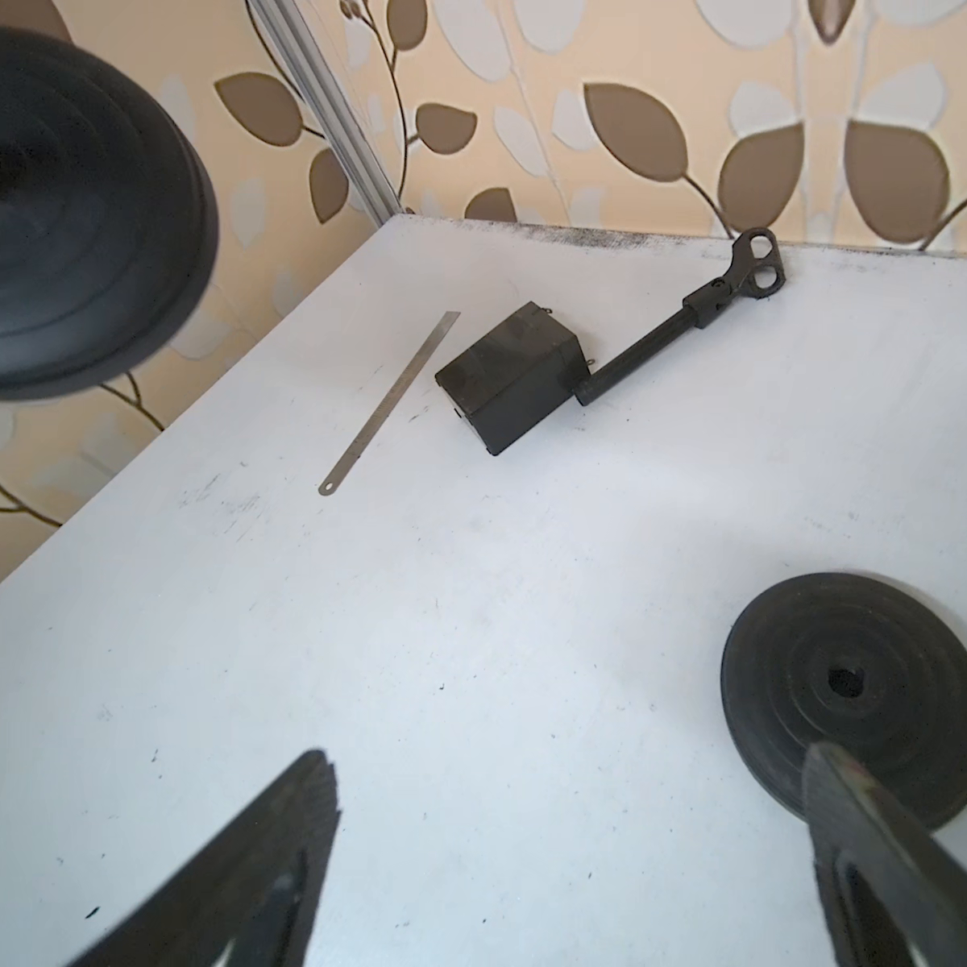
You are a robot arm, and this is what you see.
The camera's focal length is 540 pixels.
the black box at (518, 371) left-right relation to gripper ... left
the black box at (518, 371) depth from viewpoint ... 40.2 centimetres
